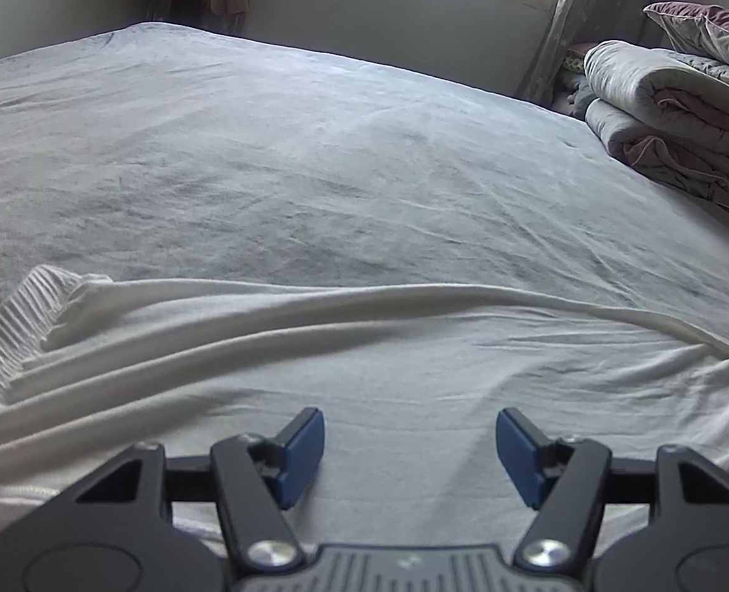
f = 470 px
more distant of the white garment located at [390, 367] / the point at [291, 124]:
point at [291, 124]
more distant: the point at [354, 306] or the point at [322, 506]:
point at [354, 306]
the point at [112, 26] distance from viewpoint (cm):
177.8
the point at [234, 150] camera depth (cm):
41.3
